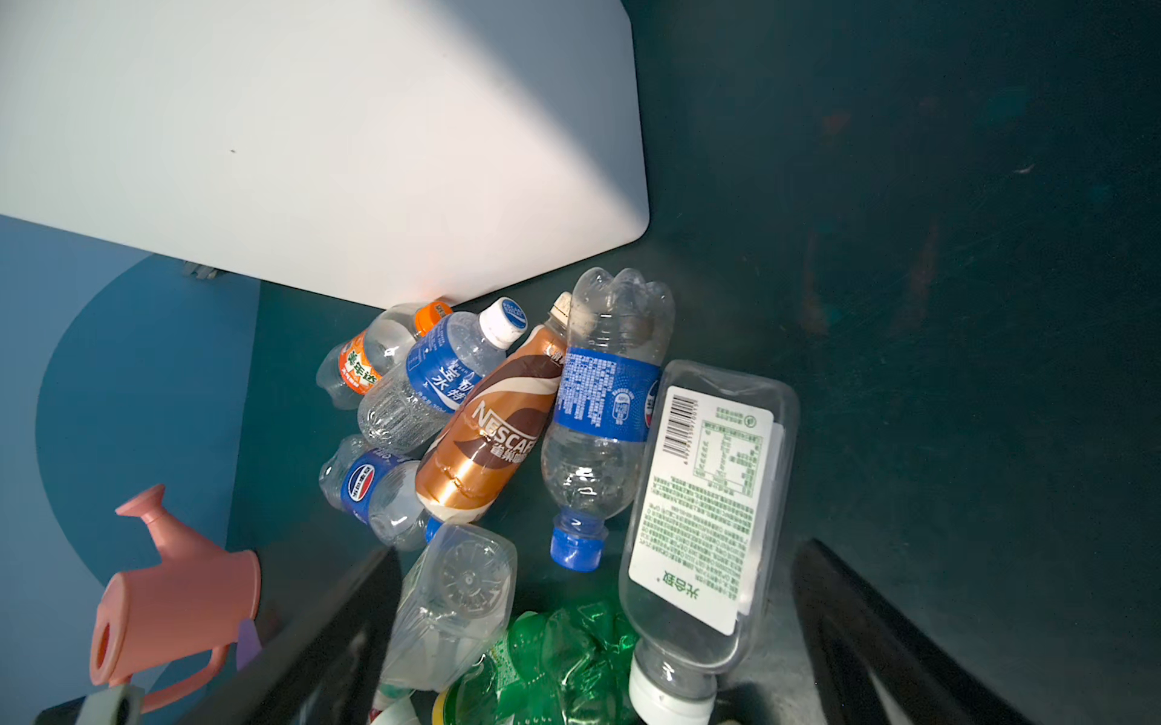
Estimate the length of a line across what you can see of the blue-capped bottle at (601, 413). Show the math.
Physical size ≈ 15.8 cm
Endpoints: (570, 568), (631, 269)
Size in the image = √((631 - 570)² + (568 - 269)²) = 305 px
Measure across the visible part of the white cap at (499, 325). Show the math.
Physical size ≈ 3.2 cm
Endpoints: (485, 337), (521, 309)
Size in the image = √((521 - 485)² + (337 - 309)²) = 46 px
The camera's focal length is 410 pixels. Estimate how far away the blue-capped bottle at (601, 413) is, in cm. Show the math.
Distance from the camera = focal length × physical size / size in the image = 410 × 15.8 / 305 = 21.2 cm
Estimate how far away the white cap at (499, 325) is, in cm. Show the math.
Distance from the camera = focal length × physical size / size in the image = 410 × 3.2 / 46 = 28.5 cm
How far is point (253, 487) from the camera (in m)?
0.57
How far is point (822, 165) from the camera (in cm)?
23.3
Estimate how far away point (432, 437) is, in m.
0.33
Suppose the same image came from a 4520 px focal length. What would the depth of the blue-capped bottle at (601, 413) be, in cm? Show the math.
Distance from the camera = focal length × physical size / size in the image = 4520 × 15.8 / 305 = 234.2 cm
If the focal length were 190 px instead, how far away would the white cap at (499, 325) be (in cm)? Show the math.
Distance from the camera = focal length × physical size / size in the image = 190 × 3.2 / 46 = 13.2 cm
